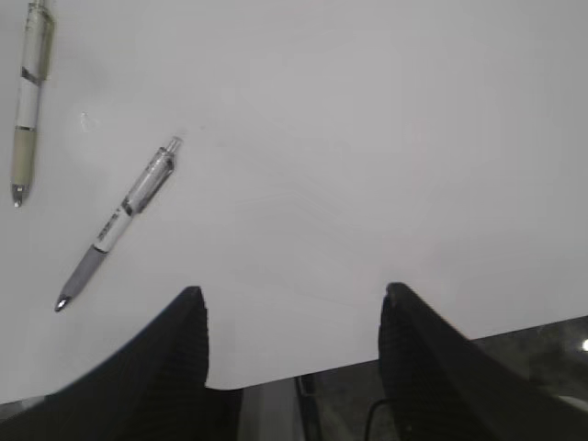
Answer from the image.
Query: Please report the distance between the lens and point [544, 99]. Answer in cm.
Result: 33.3 centimetres or so.
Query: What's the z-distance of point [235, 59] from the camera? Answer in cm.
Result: Approximately 32.1 centimetres.
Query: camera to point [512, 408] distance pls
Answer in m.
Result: 0.066 metres or so.
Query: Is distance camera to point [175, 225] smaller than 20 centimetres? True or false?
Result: False.
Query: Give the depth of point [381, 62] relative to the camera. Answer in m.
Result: The depth is 0.326 metres.
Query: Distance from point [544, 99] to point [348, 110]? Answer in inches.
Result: I get 5.7 inches.
